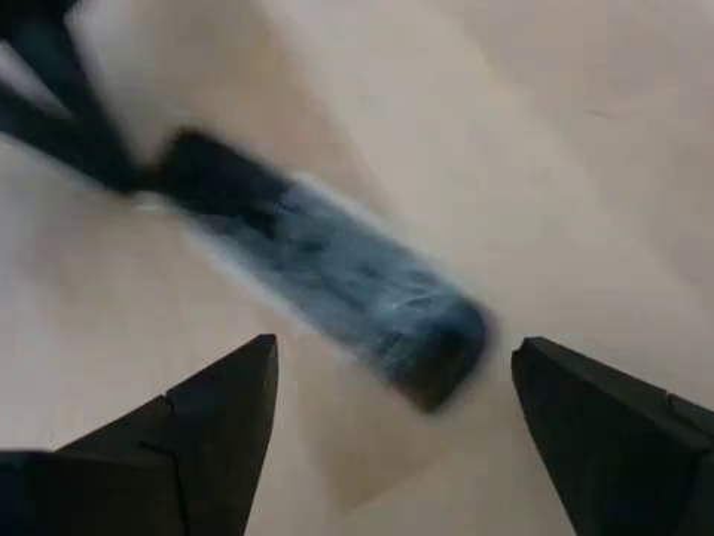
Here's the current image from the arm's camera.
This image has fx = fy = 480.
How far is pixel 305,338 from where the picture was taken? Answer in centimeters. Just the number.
13.9
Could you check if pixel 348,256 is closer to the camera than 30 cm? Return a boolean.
true
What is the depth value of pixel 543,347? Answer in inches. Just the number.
3.9
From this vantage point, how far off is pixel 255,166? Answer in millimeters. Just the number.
166
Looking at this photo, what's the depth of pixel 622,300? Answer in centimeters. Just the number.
11.5
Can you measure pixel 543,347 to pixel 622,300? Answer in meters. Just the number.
0.031
